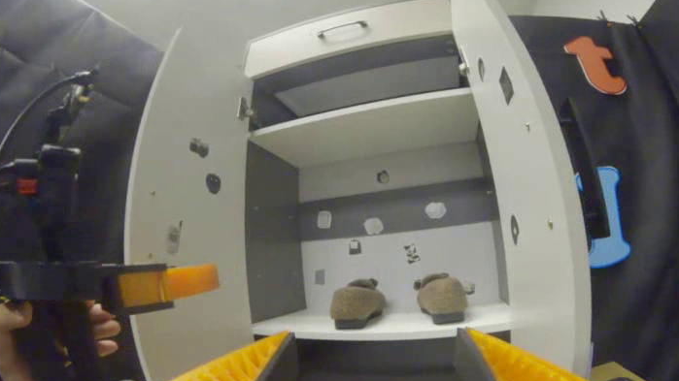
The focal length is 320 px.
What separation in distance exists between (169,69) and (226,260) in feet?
1.254

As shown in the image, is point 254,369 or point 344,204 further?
point 344,204

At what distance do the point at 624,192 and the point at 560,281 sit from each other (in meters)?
0.752

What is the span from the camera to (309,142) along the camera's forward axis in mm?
715

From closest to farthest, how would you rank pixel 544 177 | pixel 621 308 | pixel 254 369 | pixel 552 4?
1. pixel 254 369
2. pixel 544 177
3. pixel 621 308
4. pixel 552 4

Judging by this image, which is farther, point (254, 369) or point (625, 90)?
point (625, 90)

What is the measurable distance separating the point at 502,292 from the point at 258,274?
0.531m

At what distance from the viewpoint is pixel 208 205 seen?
494 mm

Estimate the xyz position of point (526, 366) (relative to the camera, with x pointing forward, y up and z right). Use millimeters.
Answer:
(87, -79, 71)

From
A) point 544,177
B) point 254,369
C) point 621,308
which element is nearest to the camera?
point 254,369

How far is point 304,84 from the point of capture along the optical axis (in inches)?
28.88

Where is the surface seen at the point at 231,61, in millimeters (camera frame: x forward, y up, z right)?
(597, 317, -240)

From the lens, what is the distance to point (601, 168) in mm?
643

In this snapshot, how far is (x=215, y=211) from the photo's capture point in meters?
0.509

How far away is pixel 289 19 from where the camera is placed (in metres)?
1.657

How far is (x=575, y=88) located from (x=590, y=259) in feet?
1.914

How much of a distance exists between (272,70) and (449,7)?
1.418ft

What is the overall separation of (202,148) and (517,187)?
1.581 ft

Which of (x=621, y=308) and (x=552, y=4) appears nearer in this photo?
(x=621, y=308)

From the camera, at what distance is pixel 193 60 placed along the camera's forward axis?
1.561 ft

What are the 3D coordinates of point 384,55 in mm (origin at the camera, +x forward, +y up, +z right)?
(626, 341, 91)

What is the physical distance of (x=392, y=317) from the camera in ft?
1.908

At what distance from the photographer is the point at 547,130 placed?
197 millimetres
